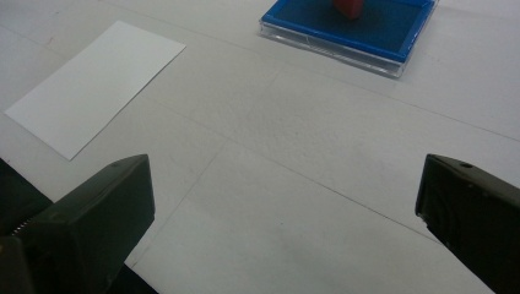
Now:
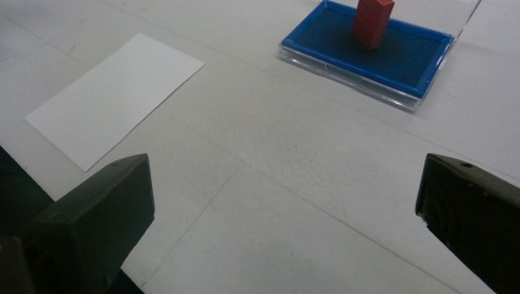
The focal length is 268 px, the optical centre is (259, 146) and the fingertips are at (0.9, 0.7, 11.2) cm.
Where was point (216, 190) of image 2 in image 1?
[202, 168]
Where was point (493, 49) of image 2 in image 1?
[475, 11]
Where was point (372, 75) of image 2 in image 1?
[354, 44]
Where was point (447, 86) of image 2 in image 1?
[429, 50]
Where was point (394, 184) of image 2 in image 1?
[380, 148]
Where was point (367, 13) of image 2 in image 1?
out of view
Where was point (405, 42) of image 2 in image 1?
[386, 9]
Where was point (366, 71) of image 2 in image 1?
[348, 40]
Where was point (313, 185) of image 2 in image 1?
[300, 156]
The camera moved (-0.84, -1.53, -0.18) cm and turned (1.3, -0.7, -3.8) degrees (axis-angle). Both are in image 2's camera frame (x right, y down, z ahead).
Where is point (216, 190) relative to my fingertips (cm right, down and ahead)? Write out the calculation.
In image 1: (202, 168)
Lens distortion: small
Without the rotation = (202, 168) rotated by (-1.3, 0.7, 3.8) degrees = (204, 170)
Parallax in y = 170 − 190 = -20 px
Pixels from centre = 170 − 146 = 24 px
Depth = (focal length × move down − pixels from centre × move ahead) / parallax = (268 × (-1.53) − 24 × (-0.18)) / (-20) = (-410.04 − (-4.32)) / (-20) = -405.72 / (-20) = 20.3 cm
Right of the camera = (x − centre x) × depth / focal length = (216 − 259) × 20.3 / 268 = -3.3 cm
Down from the camera = (y − centre y) × depth / focal length = (190 − 146) × 20.3 / 268 = 3.3 cm
Offset = (right, down, depth) − fingertips = (-3.3, 3.3, 20.3) − (0.9, 0.7, 11.2) = (-4.2, 2.6, 9.1) cm
Would the fingertips close on that exact spot? no
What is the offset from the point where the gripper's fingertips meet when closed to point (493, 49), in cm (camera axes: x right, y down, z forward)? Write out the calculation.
In image 1: (475, 11)
Lens distortion: small
Without the rotation = (475, 11) rotated by (-1.3, 0.7, 3.8) degrees = (486, 32)
Parallax in y = 32 − 49 = -17 px
Pixels from centre = 32 − 146 = -114 px
Depth = (focal length × move down − pixels from centre × move ahead) / parallax = (268 × (-1.53) − (-114) × (-0.18)) / (-17) = (-410.04 − 20.52) / (-17) = -430.56 / (-17) = 25.3 cm
Right of the camera ≈ 22.4 cm
Down from the camera ≈ -9.3 cm
Offset = (right, down, depth) − fingertips = (22.4, -9.3, 25.3) − (0.9, 0.7, 11.2) = (21.5, -10.0, 14.1) cm
Would the fingertips close on that exact spot? no
